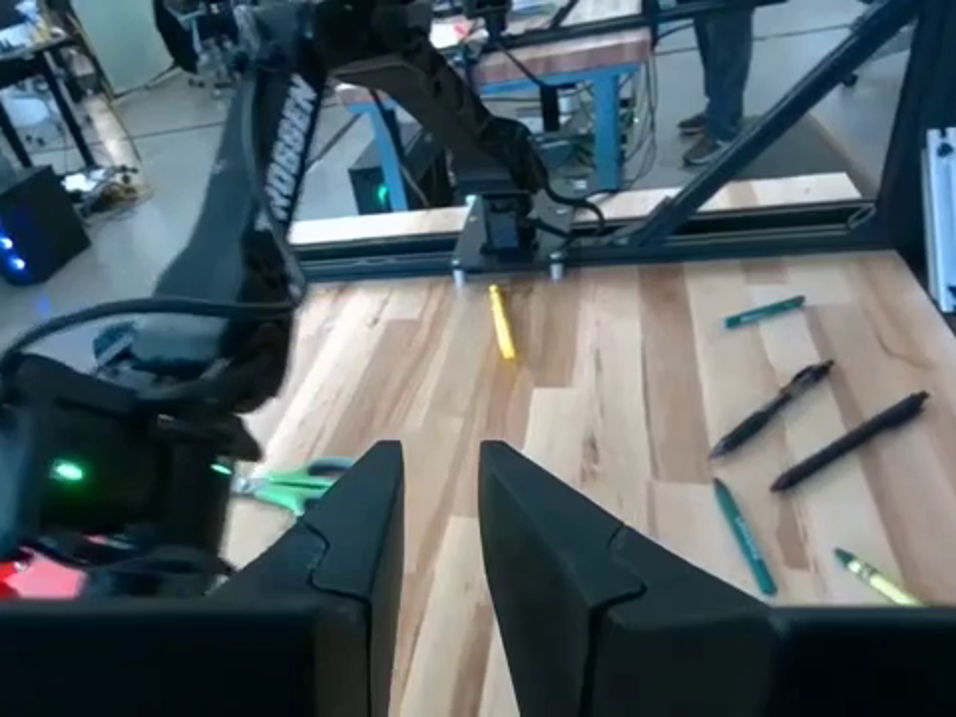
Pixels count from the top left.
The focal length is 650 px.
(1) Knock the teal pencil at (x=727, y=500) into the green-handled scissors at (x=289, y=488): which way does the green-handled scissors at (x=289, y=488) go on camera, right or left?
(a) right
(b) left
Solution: (b) left
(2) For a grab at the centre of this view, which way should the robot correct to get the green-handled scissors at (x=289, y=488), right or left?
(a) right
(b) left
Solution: (b) left
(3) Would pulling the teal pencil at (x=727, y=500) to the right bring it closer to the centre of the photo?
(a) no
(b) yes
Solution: (a) no
